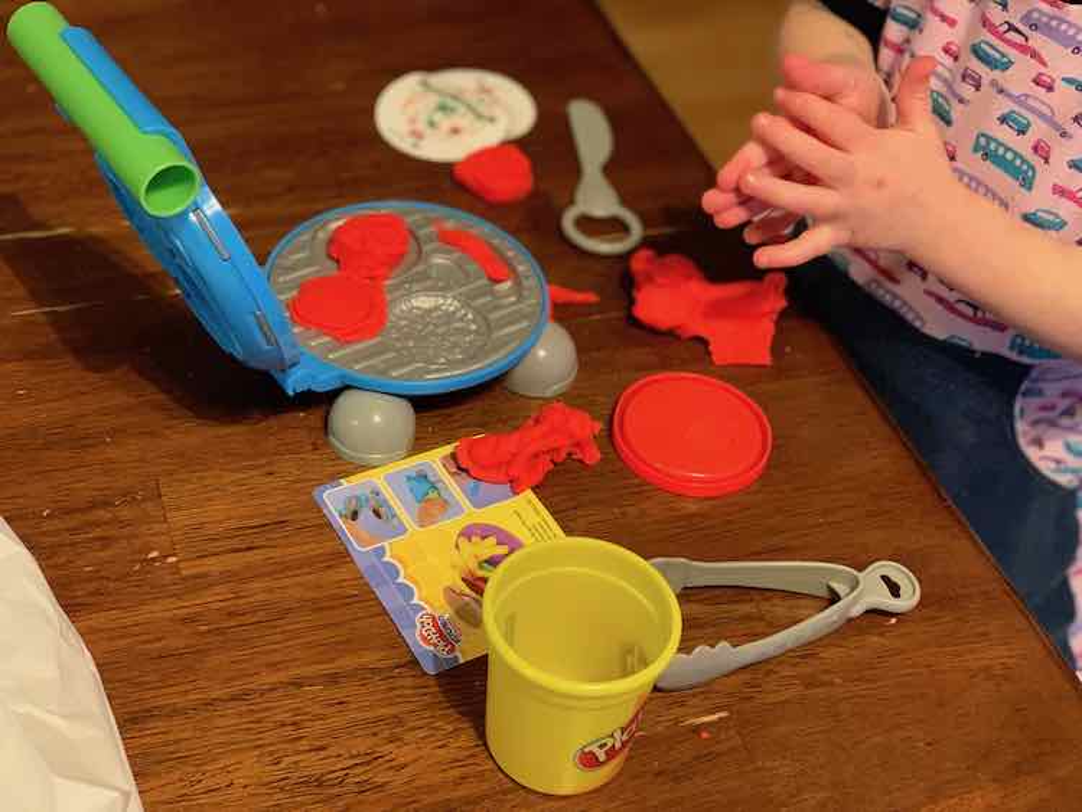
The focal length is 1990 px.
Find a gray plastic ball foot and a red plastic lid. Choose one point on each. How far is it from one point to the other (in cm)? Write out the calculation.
Gray plastic ball foot: pixel (371, 427), depth ≈ 78.1 cm
Red plastic lid: pixel (691, 434), depth ≈ 82.2 cm
Offset across the image ≈ 12.9 cm
Depth offset = 82.2 - 78.1 = 4.1 cm
Total distance = sqrt(offset across the image^2 + depth offset^2) = sqrt(12.9^2 + 4.1^2) = 13.5 cm
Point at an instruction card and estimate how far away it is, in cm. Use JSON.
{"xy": [433, 547], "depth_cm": 75.9}
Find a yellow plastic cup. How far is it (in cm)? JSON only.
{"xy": [572, 659], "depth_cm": 71.0}
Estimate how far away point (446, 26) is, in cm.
103.1
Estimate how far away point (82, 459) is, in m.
0.769
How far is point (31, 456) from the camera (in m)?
0.766
